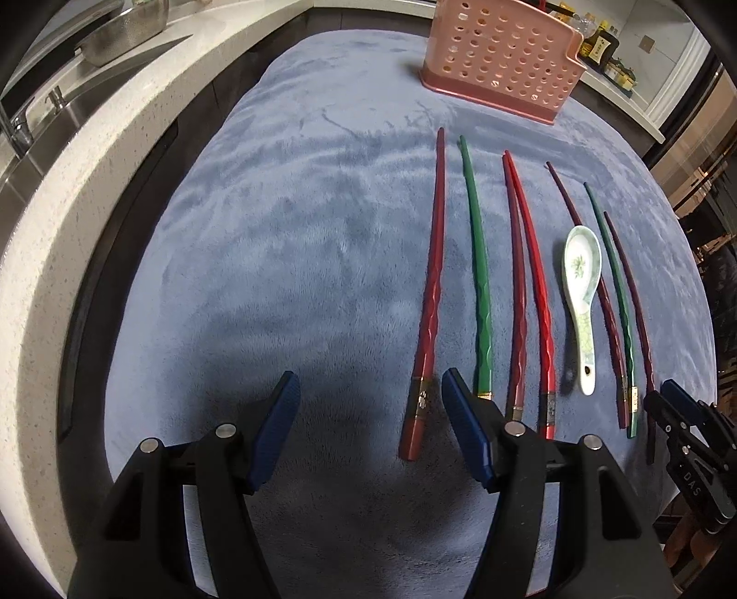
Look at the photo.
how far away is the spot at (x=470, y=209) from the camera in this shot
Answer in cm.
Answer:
17.3 centimetres.
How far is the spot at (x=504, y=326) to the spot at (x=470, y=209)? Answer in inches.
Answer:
3.2 inches.
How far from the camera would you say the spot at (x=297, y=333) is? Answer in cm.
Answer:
13.0 centimetres.
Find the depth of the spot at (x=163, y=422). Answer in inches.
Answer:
4.2 inches.
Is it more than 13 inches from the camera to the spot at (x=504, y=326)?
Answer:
No.
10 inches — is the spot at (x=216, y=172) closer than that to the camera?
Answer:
Yes.
